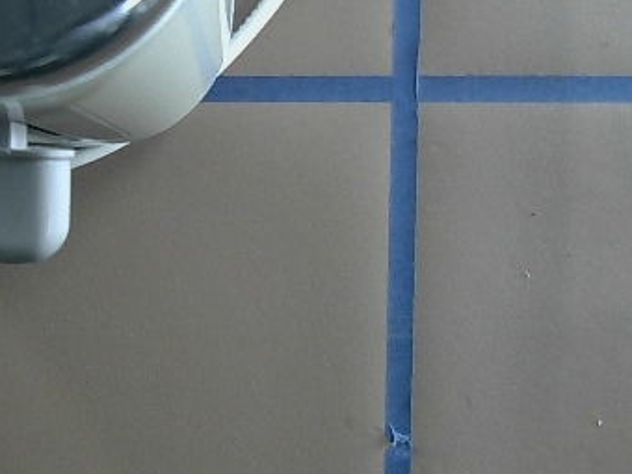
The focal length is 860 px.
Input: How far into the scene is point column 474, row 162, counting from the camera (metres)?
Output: 0.334 m
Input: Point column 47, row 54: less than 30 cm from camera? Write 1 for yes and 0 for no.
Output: 1
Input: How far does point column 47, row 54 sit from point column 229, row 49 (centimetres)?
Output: 17.5 cm
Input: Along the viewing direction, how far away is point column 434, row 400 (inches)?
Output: 13.3 in
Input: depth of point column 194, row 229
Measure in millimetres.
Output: 325 mm
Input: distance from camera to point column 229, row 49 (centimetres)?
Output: 31.5 cm
